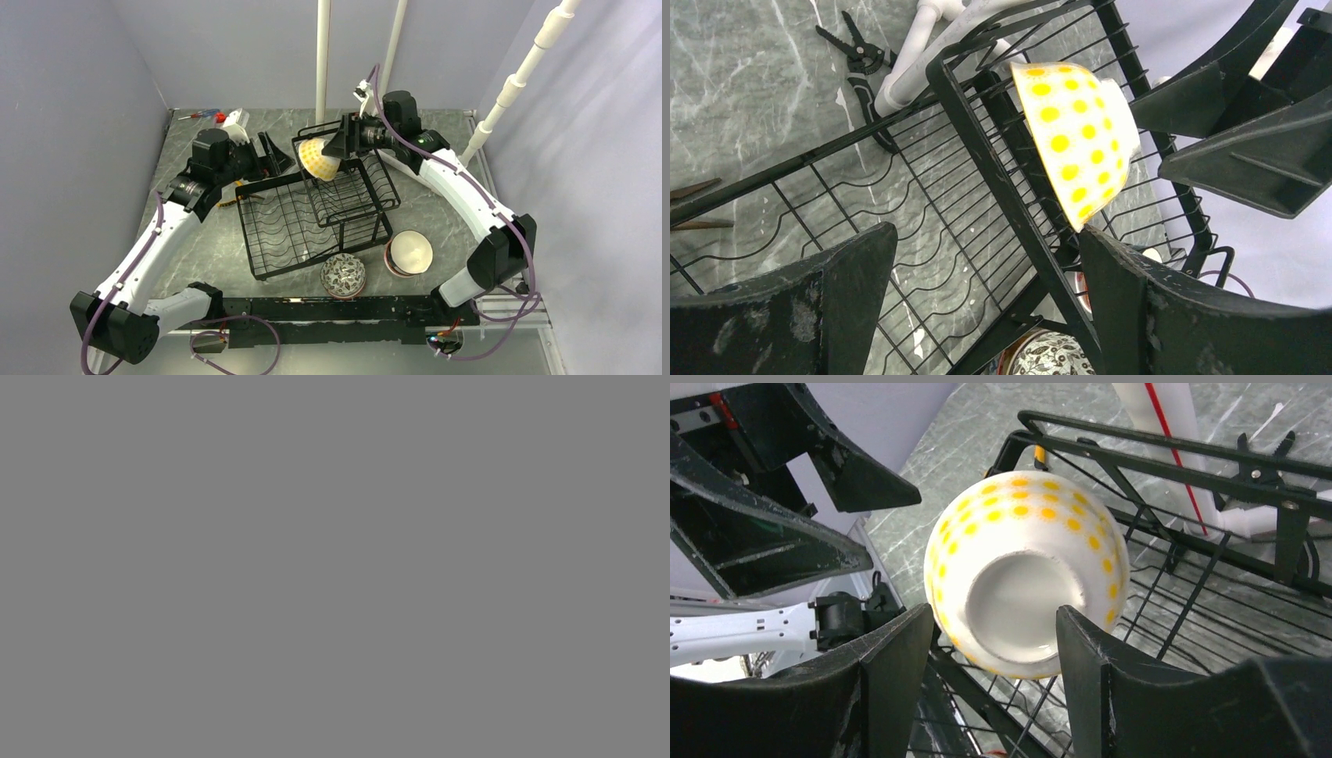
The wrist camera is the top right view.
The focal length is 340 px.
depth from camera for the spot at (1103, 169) around 0.180 meters
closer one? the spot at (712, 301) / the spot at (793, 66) the spot at (712, 301)
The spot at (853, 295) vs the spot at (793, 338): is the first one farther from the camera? yes
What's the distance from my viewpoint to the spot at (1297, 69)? around 0.200 meters
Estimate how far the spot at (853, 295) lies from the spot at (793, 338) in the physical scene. around 0.030 meters
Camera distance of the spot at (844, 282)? around 0.100 meters
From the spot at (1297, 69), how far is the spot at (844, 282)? around 0.266 meters
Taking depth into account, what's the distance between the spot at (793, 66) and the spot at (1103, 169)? around 0.354 meters
